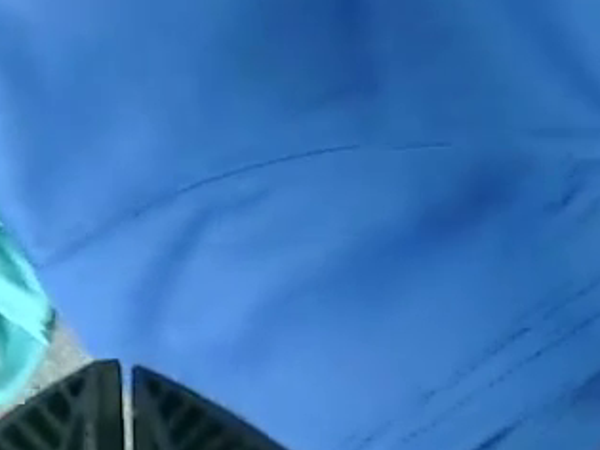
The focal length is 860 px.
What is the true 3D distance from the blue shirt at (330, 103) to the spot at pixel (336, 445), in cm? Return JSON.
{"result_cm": 8.1}
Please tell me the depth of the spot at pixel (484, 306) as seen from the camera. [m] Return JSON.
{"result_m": 0.207}
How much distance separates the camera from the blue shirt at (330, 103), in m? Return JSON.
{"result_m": 0.204}
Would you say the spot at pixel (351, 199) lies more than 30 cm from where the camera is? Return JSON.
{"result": false}
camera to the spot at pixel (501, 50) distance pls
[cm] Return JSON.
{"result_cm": 20.8}
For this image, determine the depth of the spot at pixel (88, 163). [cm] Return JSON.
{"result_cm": 19.1}
